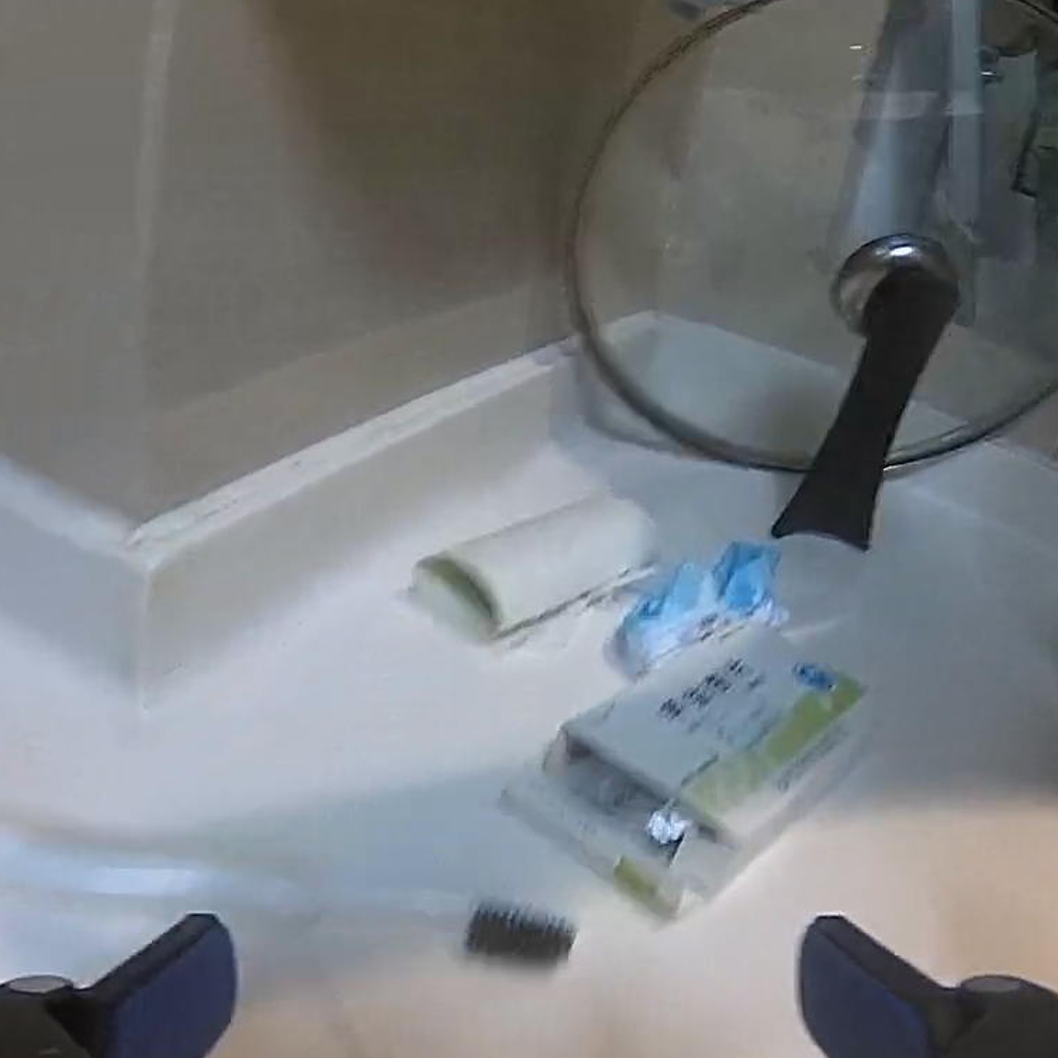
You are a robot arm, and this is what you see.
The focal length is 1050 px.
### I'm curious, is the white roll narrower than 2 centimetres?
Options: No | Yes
No

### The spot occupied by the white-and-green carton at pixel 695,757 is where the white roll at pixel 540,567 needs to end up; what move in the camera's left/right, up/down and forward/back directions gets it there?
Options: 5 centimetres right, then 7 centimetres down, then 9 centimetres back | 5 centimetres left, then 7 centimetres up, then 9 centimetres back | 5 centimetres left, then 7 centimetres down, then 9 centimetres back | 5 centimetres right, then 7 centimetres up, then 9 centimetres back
5 centimetres right, then 7 centimetres down, then 9 centimetres back

